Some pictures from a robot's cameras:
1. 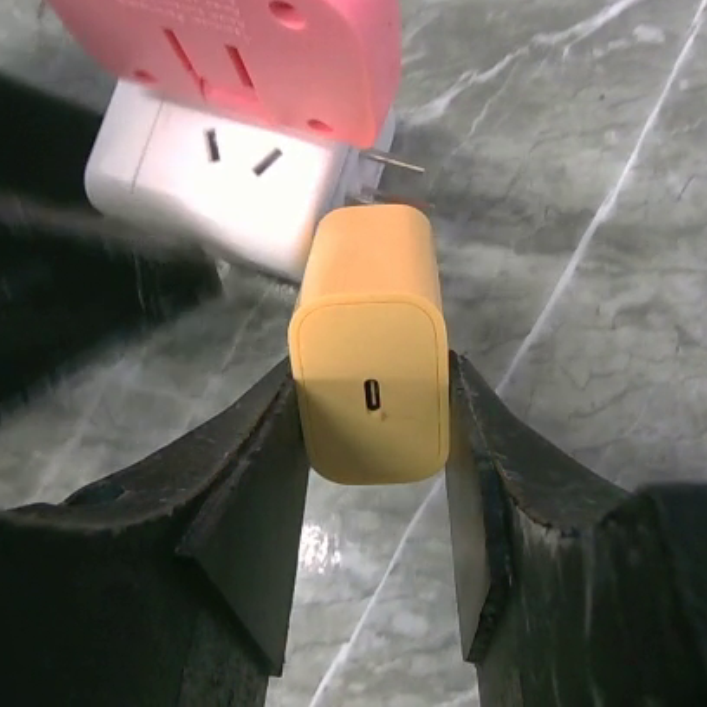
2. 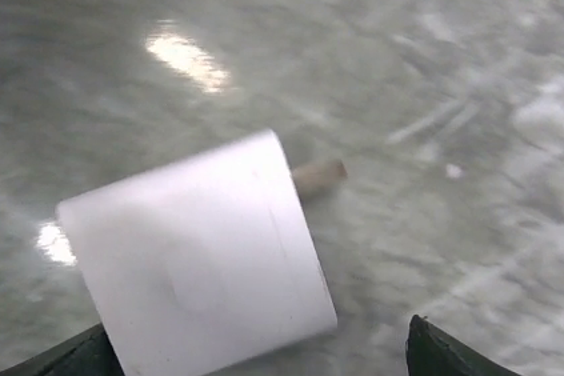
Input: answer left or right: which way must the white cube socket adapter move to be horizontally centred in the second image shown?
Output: Right.
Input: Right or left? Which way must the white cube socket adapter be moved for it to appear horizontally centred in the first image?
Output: Right.
